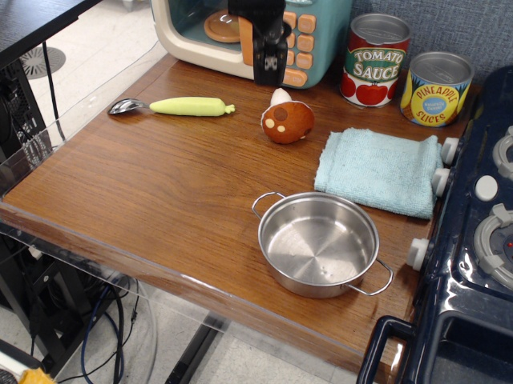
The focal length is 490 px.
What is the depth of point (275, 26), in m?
0.397
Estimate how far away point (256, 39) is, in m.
0.478
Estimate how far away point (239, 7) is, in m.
0.402
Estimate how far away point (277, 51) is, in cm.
40.6
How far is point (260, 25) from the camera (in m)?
0.398
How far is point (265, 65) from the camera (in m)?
0.407
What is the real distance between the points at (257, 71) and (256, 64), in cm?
0.9
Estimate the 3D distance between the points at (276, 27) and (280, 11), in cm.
2.0
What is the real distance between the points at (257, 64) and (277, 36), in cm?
3.4
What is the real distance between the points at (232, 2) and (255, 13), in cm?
2.1
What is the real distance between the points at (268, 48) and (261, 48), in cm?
0.8
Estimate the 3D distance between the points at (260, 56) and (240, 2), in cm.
4.6
